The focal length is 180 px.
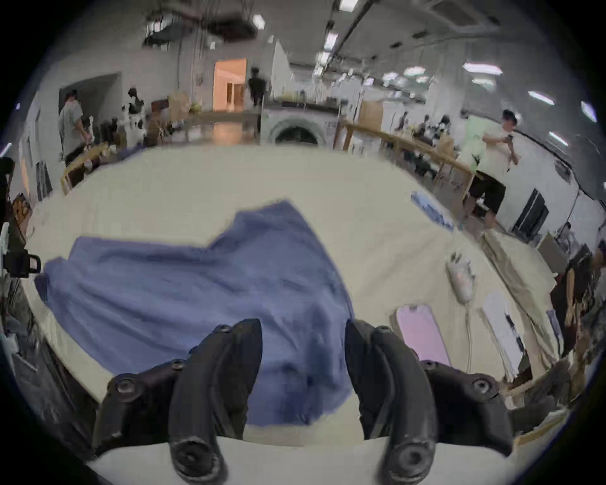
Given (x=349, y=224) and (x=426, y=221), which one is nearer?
(x=349, y=224)

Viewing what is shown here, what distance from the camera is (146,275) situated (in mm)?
214

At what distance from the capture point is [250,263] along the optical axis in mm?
272

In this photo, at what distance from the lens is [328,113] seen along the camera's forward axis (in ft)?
3.630

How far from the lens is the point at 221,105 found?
182.00 inches

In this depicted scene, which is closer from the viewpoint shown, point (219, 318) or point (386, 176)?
point (219, 318)

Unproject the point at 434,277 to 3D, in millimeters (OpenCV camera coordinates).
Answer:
(269, 71, 301)

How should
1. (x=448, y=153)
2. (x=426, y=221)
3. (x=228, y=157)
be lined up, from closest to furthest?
(x=426, y=221) < (x=228, y=157) < (x=448, y=153)

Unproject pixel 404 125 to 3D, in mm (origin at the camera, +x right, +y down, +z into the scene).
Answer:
(3443, -3972, 4587)

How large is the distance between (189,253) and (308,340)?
0.224 metres

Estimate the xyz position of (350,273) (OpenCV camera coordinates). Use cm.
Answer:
(7.7, 5.1, 28.5)

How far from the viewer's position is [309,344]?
191 mm

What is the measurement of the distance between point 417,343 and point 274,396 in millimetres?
198

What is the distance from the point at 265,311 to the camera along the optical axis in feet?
0.704

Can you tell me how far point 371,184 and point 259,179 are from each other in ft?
1.279

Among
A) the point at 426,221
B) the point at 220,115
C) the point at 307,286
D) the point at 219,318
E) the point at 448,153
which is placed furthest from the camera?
the point at 448,153

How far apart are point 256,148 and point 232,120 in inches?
31.12

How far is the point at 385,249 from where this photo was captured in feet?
1.122

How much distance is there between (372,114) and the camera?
1.321m

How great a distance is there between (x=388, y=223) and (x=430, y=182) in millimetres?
3825

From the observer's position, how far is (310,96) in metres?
5.508

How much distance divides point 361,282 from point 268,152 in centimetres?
72.0

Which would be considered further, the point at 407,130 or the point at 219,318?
the point at 407,130
